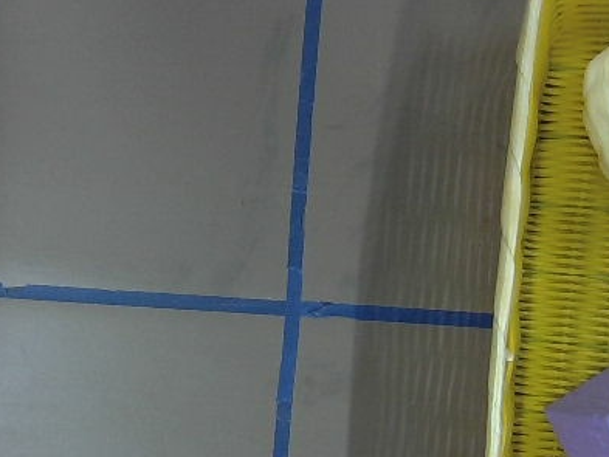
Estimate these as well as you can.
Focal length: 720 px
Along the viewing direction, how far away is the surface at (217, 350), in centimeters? Approx. 46.2cm.
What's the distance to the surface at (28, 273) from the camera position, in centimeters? Approx. 44.9cm.
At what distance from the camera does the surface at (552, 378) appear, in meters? Approx. 0.476m.
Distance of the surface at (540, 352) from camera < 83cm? Yes.
